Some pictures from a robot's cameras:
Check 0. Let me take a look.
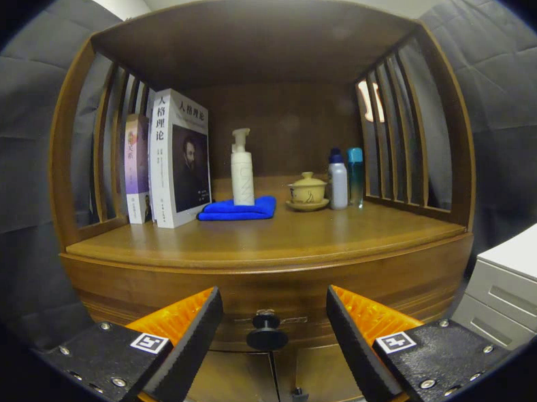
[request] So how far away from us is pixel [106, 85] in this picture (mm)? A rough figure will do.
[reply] 285 mm
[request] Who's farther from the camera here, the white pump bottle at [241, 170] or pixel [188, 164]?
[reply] the white pump bottle at [241, 170]
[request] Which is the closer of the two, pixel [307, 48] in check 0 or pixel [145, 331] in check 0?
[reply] pixel [145, 331] in check 0
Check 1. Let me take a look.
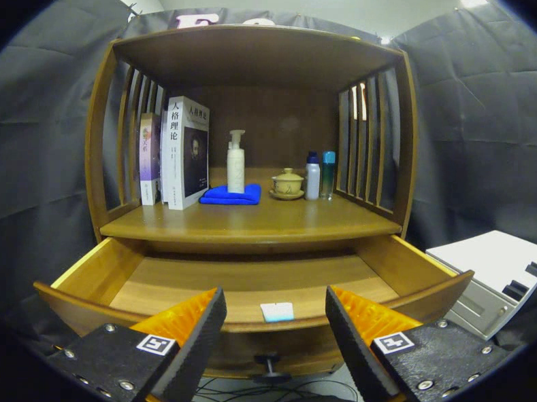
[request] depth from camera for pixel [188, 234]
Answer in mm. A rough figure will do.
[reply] 337 mm
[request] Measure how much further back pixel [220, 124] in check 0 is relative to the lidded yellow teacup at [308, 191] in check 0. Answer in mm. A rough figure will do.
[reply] 133 mm
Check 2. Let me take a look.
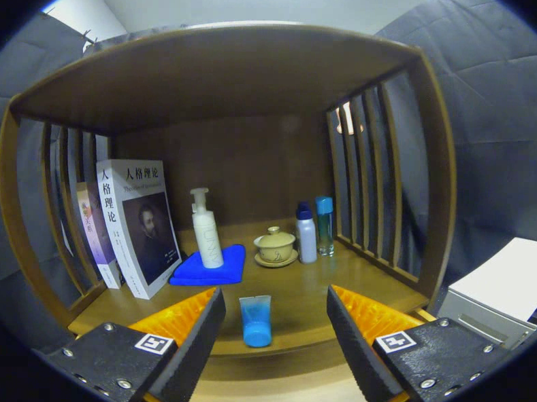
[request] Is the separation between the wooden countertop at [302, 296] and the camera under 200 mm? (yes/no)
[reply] no
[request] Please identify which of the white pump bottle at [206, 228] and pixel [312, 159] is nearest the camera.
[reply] the white pump bottle at [206, 228]
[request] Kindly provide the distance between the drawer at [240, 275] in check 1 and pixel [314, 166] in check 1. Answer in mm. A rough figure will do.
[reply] 347 mm
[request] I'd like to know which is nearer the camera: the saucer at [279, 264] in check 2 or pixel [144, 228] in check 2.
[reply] pixel [144, 228] in check 2
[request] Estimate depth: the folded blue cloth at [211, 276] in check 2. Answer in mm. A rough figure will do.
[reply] 381 mm
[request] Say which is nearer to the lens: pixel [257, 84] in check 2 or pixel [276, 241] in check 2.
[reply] pixel [257, 84] in check 2
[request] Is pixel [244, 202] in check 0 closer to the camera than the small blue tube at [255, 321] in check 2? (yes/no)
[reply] no
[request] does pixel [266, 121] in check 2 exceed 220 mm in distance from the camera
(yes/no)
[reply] yes
